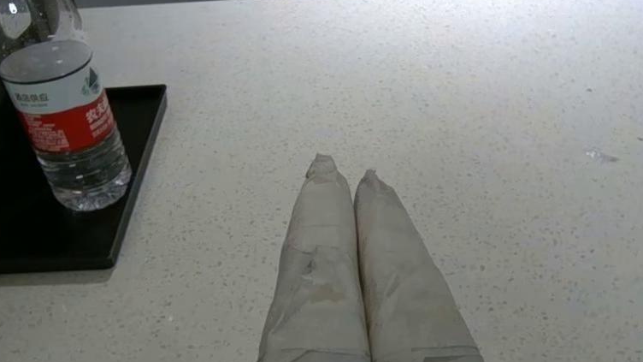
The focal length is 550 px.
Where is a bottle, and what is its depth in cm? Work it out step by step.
Location: (41, 53)
Edge pixels: (0, 76), (89, 46)
Apparent size = √((89 - 0)² + (76 - 46)²) = 94 px
Physical size ≈ 6.2 cm
Distance = focal length · physical size / apparent size = 550 · 6.2 / 94 = 36.3 cm
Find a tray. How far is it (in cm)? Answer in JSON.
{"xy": [30, 237], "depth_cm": 40.6}
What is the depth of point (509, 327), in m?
0.34
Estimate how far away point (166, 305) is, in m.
0.36
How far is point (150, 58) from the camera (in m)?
0.60
